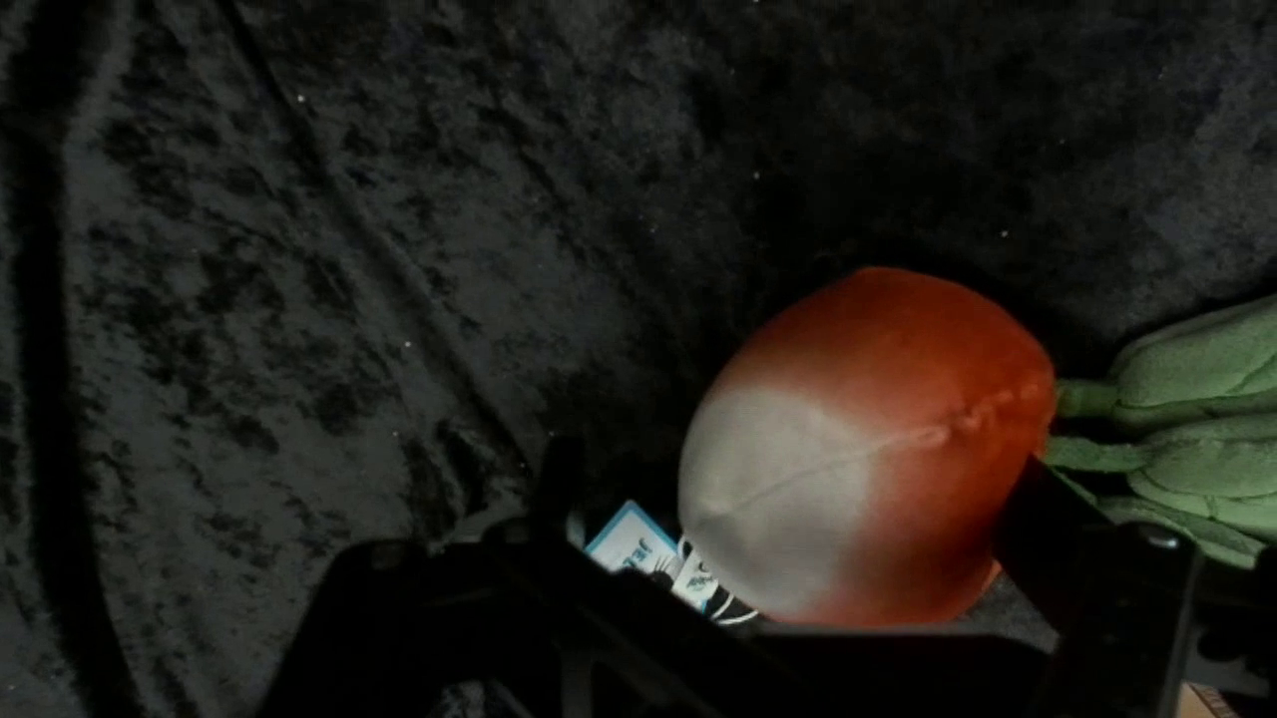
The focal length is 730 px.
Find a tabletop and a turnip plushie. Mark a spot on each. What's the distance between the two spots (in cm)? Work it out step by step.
Tabletop: at (300, 329), depth: about 18.6 cm
Turnip plushie: at (878, 440), depth: about 13.2 cm
Gap in the image plane: about 13.1 cm
Depth gap = 18.6 - 13.2 = 5.4 cm
Distance = sqrt(gap in the image plane^2 + depth gap^2) = sqrt(13.1^2 + 5.4^2) = 14.2 cm
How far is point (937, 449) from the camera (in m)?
0.130
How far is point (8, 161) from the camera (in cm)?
16.9
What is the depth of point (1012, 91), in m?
0.155
